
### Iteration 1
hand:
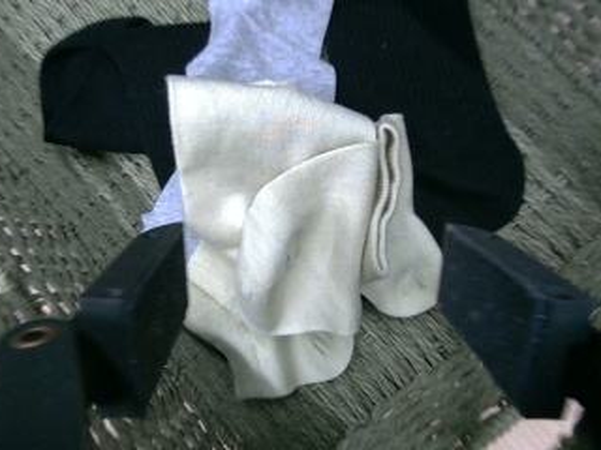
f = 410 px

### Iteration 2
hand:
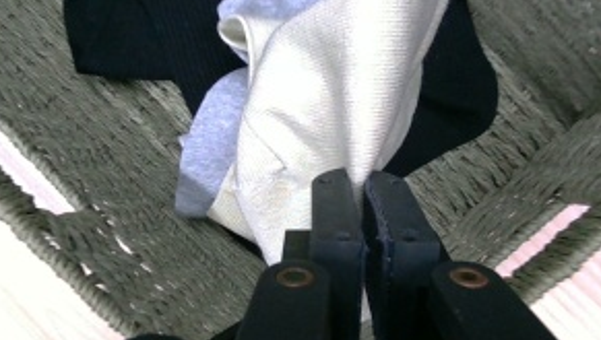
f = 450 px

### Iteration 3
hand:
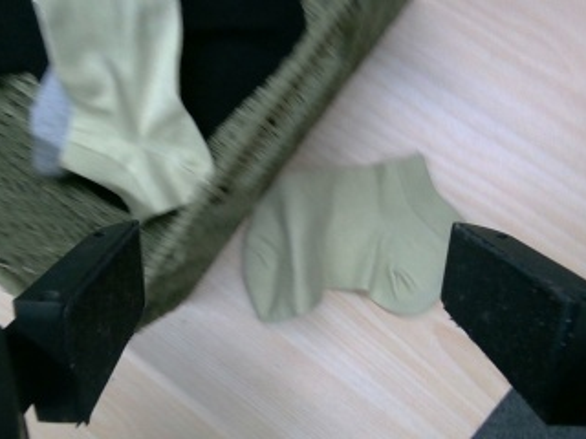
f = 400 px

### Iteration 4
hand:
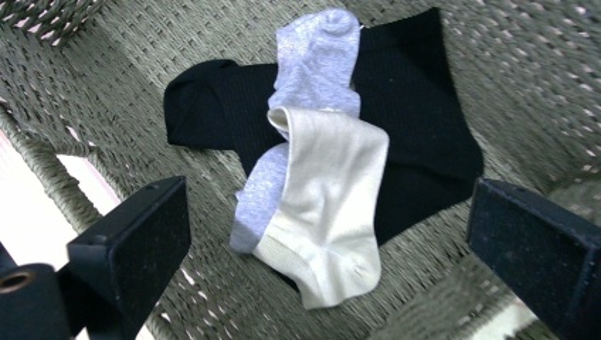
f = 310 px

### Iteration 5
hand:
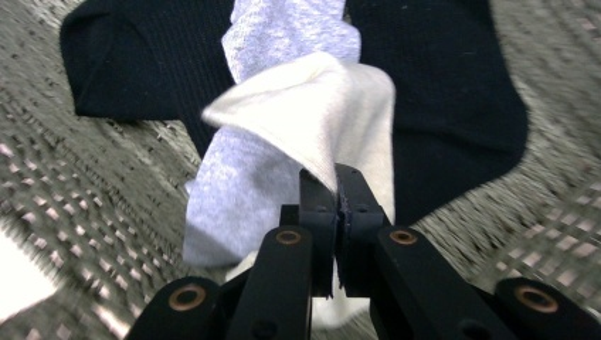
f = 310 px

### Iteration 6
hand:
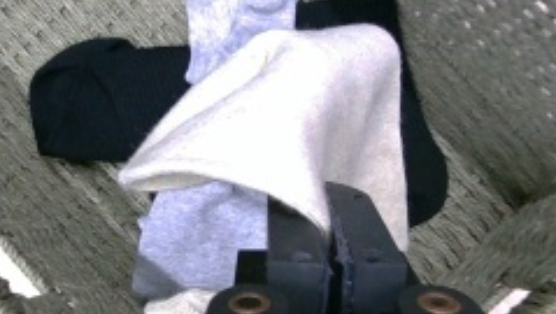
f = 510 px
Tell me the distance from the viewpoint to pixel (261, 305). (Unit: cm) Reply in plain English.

I'd say 7.3cm.

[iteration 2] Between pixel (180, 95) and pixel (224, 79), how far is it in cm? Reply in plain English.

It comes to 3.8cm.

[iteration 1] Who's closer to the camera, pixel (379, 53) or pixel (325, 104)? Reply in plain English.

Looks like pixel (325, 104).

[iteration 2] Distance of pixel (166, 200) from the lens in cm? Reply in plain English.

The camera is 28.4cm from pixel (166, 200).

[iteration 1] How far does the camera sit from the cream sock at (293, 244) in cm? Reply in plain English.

The cream sock at (293, 244) sits about 17.0cm away.

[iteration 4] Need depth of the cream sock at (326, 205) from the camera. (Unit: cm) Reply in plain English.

It's about 20.9cm away.

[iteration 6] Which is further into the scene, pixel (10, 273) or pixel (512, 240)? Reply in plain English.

pixel (10, 273)

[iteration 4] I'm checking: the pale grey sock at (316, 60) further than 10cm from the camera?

yes

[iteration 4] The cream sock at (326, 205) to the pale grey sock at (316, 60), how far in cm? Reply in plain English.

Estimated: 11.0cm.

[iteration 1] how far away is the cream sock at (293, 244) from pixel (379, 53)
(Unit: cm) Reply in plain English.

roughly 10.9cm

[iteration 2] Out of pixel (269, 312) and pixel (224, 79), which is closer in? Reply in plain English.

Closer: pixel (269, 312)

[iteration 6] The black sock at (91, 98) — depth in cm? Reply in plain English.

I'd estimate 30.4cm.

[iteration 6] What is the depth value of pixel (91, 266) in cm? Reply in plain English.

The depth is 31.1cm.

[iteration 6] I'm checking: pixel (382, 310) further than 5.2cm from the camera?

yes

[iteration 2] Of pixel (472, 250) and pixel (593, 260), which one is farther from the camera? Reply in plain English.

Farther: pixel (593, 260)

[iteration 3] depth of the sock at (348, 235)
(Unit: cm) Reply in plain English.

Approximately 26.0cm.

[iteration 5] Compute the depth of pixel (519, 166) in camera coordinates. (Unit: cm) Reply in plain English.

17.0cm.

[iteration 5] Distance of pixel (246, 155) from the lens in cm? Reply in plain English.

14.8cm or so.

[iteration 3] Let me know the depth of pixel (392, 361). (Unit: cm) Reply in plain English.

The depth is 25.9cm.

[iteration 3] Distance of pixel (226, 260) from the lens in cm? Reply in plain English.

26.4cm from the camera.

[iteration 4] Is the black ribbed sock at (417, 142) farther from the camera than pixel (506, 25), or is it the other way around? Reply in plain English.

I'd go with the black ribbed sock at (417, 142).

